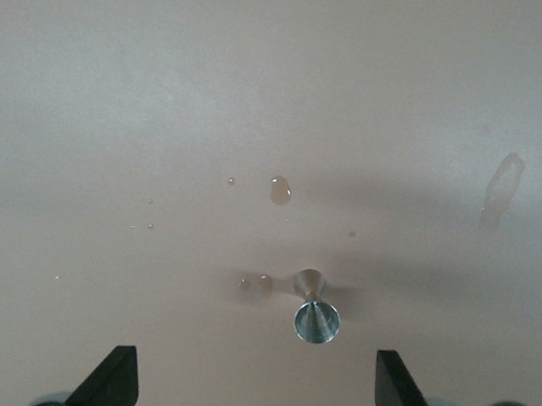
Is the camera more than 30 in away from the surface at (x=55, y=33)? No.
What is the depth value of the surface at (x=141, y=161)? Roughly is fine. 20 in.
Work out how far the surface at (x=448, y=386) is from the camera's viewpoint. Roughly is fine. 22 in.
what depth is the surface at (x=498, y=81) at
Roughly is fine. 19 in.
